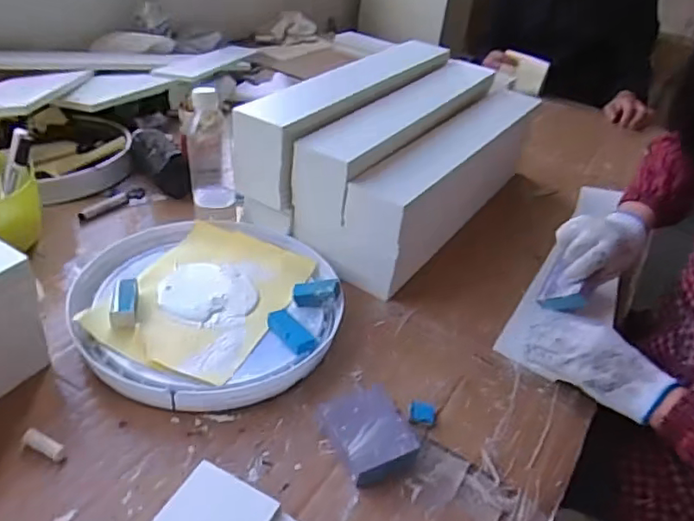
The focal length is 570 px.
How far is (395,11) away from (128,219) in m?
1.647

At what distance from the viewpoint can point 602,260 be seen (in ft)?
2.369

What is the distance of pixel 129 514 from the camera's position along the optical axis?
49.5 cm

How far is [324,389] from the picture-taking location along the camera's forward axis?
0.622 metres

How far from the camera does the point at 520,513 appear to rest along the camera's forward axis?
54.3 cm

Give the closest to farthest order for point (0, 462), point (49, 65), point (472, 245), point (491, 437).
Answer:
point (0, 462)
point (491, 437)
point (472, 245)
point (49, 65)

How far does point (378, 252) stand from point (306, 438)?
263mm

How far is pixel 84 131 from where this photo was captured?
105.5cm

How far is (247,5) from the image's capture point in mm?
2097

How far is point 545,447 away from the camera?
1.990ft

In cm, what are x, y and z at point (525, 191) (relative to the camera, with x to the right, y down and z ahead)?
(33.0, -12.9, 105.8)

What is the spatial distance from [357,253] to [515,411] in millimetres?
274

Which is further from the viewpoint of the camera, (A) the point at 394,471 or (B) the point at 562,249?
(B) the point at 562,249

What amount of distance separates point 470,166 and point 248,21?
1455mm

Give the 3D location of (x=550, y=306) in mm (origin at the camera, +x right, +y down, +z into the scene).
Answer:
(266, 61, 749)

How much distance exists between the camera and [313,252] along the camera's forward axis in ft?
2.538

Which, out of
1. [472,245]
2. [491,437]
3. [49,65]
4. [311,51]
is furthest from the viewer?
[311,51]

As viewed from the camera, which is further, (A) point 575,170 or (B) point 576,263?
(A) point 575,170

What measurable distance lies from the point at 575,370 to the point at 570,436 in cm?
7.5

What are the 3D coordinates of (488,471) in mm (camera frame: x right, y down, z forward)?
(141, 211, 571)

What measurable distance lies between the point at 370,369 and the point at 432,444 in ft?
0.369

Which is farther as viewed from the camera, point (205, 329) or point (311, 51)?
point (311, 51)

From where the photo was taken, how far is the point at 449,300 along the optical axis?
785mm
